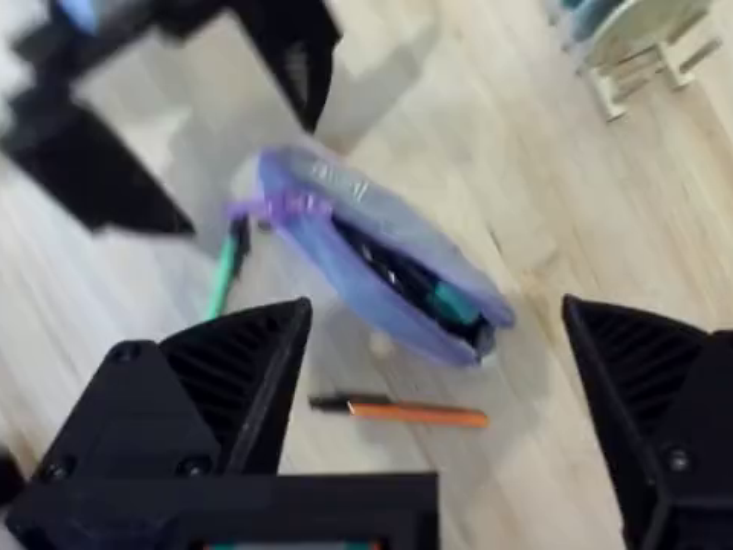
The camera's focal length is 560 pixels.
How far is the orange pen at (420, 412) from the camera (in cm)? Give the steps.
Real size ≈ 14.4 cm
Edge pixels: (311, 399), (488, 421)
Apparent size = sqrt((488 - 311)^2 + (421 - 399)^2) = 178 px
Distance = focal length * real size / apparent size = 560 * 14.4 / 178 = 45.3 cm
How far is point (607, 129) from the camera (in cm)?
47.9
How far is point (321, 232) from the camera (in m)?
0.37
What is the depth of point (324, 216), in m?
0.36
